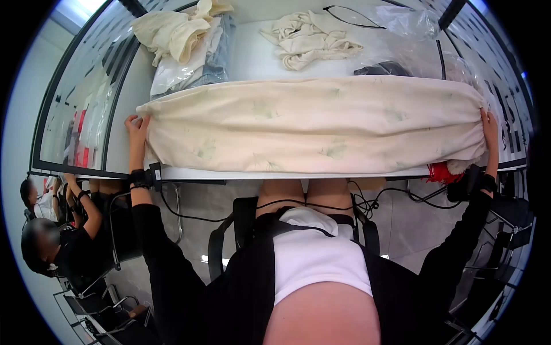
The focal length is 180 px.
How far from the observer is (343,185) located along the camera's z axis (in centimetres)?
54.9

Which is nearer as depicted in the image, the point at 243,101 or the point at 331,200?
the point at 243,101

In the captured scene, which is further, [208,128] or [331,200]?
[331,200]

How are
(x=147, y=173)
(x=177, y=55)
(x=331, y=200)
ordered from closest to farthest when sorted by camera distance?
1. (x=177, y=55)
2. (x=147, y=173)
3. (x=331, y=200)

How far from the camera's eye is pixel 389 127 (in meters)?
0.303

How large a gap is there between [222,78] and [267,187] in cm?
35.0

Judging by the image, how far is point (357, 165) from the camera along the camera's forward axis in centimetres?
34.4

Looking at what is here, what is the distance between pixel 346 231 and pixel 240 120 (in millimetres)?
395

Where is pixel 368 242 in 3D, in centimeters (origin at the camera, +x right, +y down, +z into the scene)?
(27.3, 20.1, 41.4)

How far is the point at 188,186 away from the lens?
1.109 meters

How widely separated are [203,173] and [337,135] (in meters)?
0.319

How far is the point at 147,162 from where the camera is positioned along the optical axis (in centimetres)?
37.3

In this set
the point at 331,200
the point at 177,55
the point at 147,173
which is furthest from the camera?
the point at 331,200

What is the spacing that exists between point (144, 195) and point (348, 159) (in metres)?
0.447

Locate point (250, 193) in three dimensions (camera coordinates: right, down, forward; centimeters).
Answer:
(-13.0, 13.9, 109.4)

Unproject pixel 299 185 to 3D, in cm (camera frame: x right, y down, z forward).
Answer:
(9.5, 5.0, 59.1)

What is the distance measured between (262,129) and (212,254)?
0.372 metres

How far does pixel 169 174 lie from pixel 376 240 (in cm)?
58.8

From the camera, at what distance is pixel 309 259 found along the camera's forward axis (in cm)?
21.1

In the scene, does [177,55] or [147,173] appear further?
[147,173]

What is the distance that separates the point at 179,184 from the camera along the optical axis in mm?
1110

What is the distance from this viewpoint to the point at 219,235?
49.8cm

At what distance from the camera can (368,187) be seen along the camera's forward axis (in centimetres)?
95.1
